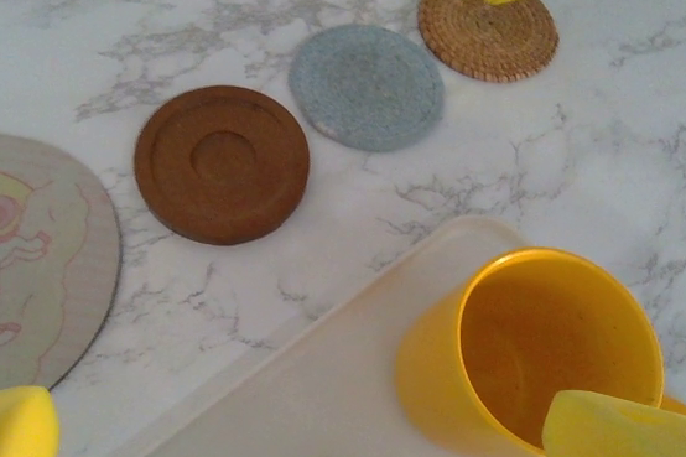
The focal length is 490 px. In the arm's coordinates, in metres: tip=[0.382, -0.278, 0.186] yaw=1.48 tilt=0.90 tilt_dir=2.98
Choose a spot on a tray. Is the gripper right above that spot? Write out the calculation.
Tray: pixel (317, 414)
Going straight down, the gripper lands at: (272, 442)
Offset right in the image ≈ 0.024 m
Offset up in the image ≈ 0.015 m
Image right, in the arm's axes = (cos(yaw), sin(yaw)) = (cos(1.48), sin(1.48)) = (0.091, 0.996)
Image up, in the arm's axes = (-sin(yaw), cos(yaw)) = (-0.996, 0.091)
Move = offset right × image right + offset up × image up = 0.024 × (0.091, 0.996) + 0.015 × (-0.996, 0.091) = (-0.013, 0.025) m
New position = tip + move = (0.382, -0.278) + (-0.013, 0.025) = (0.369, -0.253) m
Distance to move = √((-0.013)² + 0.025²) = 0.028 m
Lined up (within 0.02 m)? 0.028 ≥ 0.02, so no
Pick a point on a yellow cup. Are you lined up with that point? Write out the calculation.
Yellow cup: pixel (540, 325)
Going straight down, the gripper lands at: (272, 442)
Offset right in the image ≈ 0.129 m
Offset up in the image ≈ 0.055 m
Image right, in the arm's axes = (cos(yaw), sin(yaw)) = (cos(1.48), sin(1.48)) = (0.091, 0.996)
Image up, in the arm's axes = (-sin(yaw), cos(yaw)) = (-0.996, 0.091)
Move = offset right × image right + offset up × image up = 0.129 × (0.091, 0.996) + 0.055 × (-0.996, 0.091) = (-0.043, 0.133) m
New position = tip + move = (0.382, -0.278) + (-0.043, 0.133) = (0.339, -0.145) m
Distance to move = √((-0.043)² + 0.133²) = 0.140 m
Lined up (within 0.02 m)? 0.140 ≥ 0.02, so no
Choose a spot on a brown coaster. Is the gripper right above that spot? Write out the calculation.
Brown coaster: pixel (221, 154)
Going straight down, the gripper lands at: (272, 442)
Offset right in the image ≈ -0.038 m
Offset up in the image ≈ 0.170 m
Image right, in the arm's axes = (cos(yaw), sin(yaw)) = (cos(1.48), sin(1.48)) = (0.091, 0.996)
Image up, in the arm's axes = (-sin(yaw), cos(yaw)) = (-0.996, 0.091)
Move = offset right × image right + offset up × image up = -0.038 × (0.091, 0.996) + 0.170 × (-0.996, 0.091) = (-0.173, -0.022) m
New position = tip + move = (0.382, -0.278) + (-0.173, -0.022) = (0.209, -0.300) m
Distance to move = √((-0.173)² + (-0.022)²) = 0.174 m
Lined up (within 0.02 m)? 0.174 ≥ 0.02, so no
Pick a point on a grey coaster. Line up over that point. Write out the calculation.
Grey coaster: pixel (367, 87)
Going straight down, the gripper lands at: (272, 442)
Offset right in the image ≈ 0.058 m
Offset up in the image ≈ 0.231 m
Image right, in the arm's axes = (cos(yaw), sin(yaw)) = (cos(1.48), sin(1.48)) = (0.091, 0.996)
Image up, in the arm's axes = (-sin(yaw), cos(yaw)) = (-0.996, 0.091)
Move = offset right × image right + offset up × image up = 0.058 × (0.091, 0.996) + 0.231 × (-0.996, 0.091) = (-0.225, 0.079) m
New position = tip + move = (0.382, -0.278) + (-0.225, 0.079) = (0.157, -0.199) m
Distance to move = √((-0.225)² + 0.079²) = 0.238 m
Already lined up (within 0.02 m)? 0.238 ≥ 0.02, so no
